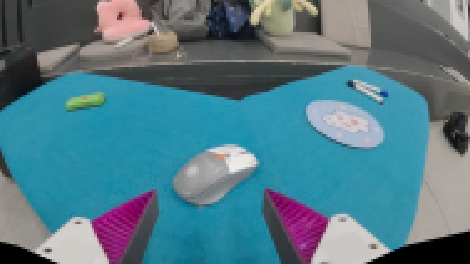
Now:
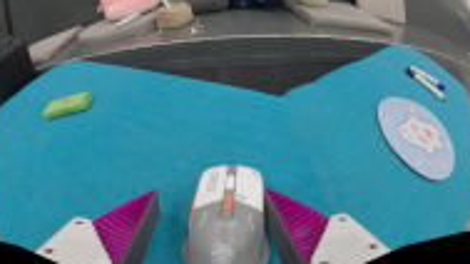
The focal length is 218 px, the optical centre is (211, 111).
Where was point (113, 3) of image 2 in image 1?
[110, 27]
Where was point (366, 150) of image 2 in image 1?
[293, 128]
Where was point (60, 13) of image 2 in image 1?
[60, 30]
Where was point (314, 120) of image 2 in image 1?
[258, 112]
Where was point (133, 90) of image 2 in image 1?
[135, 94]
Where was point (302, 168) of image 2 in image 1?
[246, 134]
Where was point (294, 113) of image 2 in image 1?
[245, 108]
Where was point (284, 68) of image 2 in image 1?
[249, 87]
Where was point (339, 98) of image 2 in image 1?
[280, 100]
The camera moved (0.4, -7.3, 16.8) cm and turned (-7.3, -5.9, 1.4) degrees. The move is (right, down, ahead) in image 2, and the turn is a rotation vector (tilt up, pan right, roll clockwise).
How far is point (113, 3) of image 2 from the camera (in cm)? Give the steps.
In image 1: (110, 27)
Lens distortion: too large to triangulate
Depth by eye ≈ 90.2 cm
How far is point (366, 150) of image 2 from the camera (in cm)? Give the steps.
In image 1: (293, 128)
Lens distortion: too large to triangulate
Depth by eye ≈ 22.2 cm
